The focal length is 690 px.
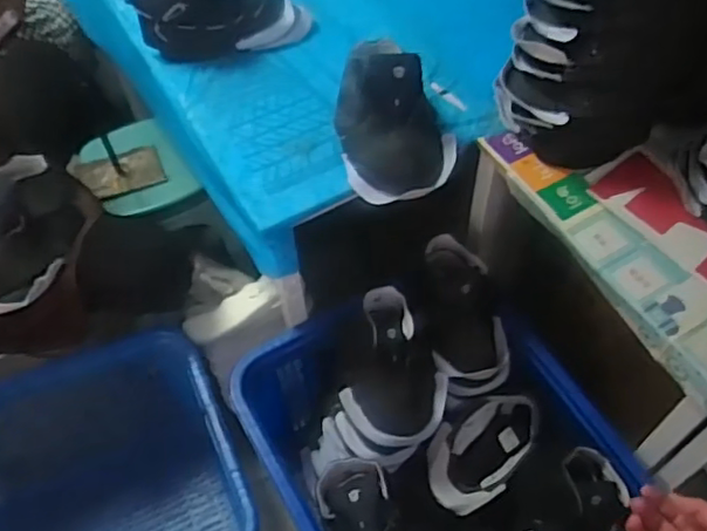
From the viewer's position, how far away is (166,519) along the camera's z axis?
5.307ft

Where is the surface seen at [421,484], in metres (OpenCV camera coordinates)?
(0.138, 0.441, 1.381)

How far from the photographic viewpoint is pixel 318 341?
149.9cm

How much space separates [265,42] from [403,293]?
54.3 cm

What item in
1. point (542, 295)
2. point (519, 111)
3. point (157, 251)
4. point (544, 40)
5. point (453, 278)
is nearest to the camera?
point (544, 40)

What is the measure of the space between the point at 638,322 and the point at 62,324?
1038 millimetres

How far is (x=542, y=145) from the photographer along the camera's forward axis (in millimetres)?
1168

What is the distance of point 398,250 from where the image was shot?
1338mm

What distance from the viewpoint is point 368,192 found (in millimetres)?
1161

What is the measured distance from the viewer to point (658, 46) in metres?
1.044

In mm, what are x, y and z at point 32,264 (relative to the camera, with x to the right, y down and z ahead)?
(-561, -2, 1246)

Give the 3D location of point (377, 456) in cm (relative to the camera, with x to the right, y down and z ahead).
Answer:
(4.7, 37.3, 134.5)

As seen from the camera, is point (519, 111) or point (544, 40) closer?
point (544, 40)

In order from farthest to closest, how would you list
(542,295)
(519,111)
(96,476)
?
(542,295) → (96,476) → (519,111)

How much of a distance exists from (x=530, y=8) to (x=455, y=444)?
0.857 metres

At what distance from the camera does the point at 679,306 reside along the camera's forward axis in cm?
101.5

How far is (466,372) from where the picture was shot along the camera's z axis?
1.363 m

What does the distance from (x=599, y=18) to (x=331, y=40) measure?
1.794 feet

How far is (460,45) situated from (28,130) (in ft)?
3.432

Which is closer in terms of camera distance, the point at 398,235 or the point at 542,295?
the point at 398,235

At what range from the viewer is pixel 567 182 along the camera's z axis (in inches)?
45.77

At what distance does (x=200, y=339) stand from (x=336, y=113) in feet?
1.932

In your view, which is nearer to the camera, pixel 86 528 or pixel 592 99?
pixel 592 99
